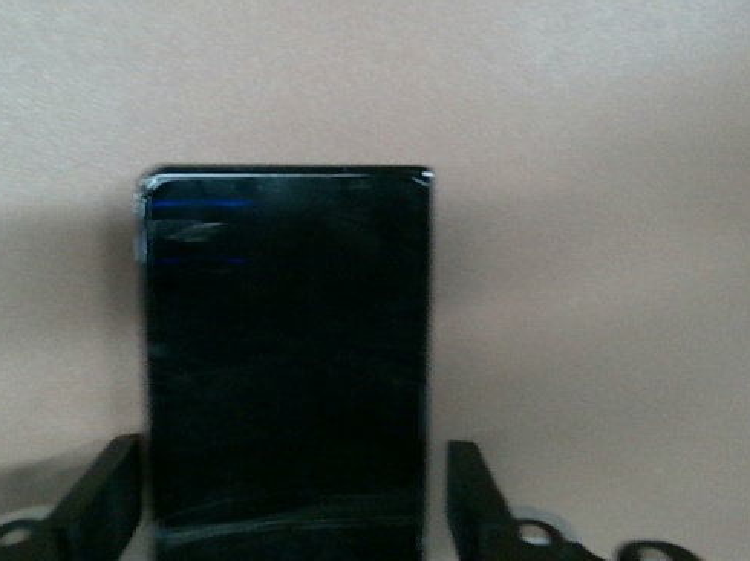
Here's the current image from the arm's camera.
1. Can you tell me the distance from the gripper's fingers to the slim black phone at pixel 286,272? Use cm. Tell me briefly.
Straight-line range from the fingertips to the slim black phone at pixel 286,272: 6.3 cm.
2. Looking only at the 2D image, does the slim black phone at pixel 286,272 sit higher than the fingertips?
Yes.
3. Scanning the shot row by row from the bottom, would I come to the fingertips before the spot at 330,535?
No.
